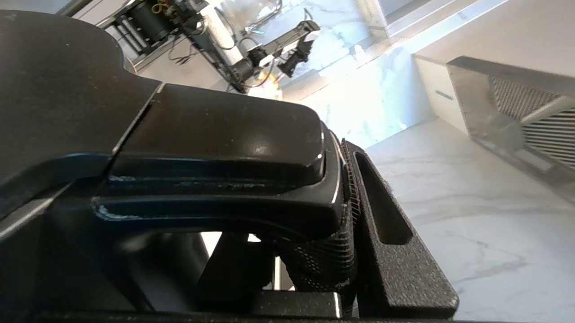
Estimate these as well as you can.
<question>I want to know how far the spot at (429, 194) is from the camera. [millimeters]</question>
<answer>959 millimeters</answer>
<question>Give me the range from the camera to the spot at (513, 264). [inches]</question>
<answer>25.7 inches</answer>
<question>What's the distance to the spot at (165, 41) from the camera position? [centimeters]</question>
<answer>107.5 centimeters</answer>
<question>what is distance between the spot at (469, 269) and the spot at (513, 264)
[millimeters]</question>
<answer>91 millimeters</answer>
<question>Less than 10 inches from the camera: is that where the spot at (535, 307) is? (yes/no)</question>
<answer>no</answer>
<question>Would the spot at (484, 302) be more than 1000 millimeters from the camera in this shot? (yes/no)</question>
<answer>no</answer>
